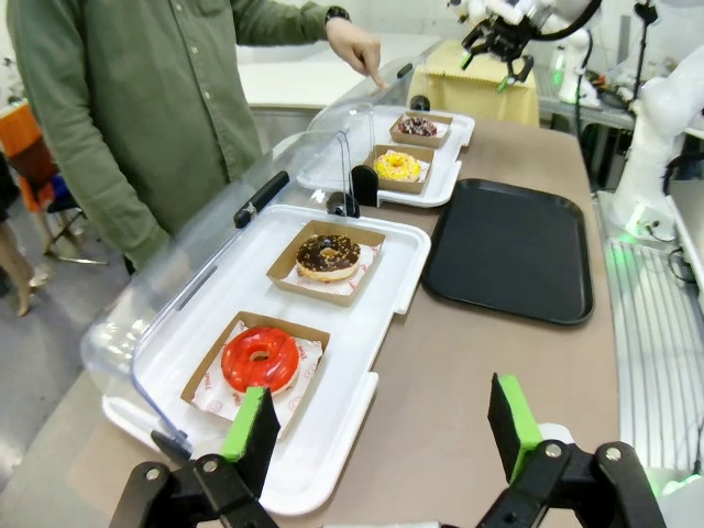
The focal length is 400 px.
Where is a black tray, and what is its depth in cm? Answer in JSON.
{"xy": [509, 253], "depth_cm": 60.7}
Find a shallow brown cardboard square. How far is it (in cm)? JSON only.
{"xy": [279, 270], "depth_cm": 56.9}
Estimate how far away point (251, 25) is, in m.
0.648
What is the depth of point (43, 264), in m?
2.084
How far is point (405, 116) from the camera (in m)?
0.953
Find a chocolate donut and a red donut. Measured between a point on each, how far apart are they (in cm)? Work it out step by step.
Chocolate donut: pixel (328, 257), depth ≈ 57.3 cm
Red donut: pixel (260, 358), depth ≈ 44.9 cm
Difference across the image ≈ 14.3 cm
Depth difference = 57.3 − 44.9 = 12.4 cm
Total distance = √(difference across the image² + depth difference²) = √(14.3² + 12.4²) = 18.9 cm
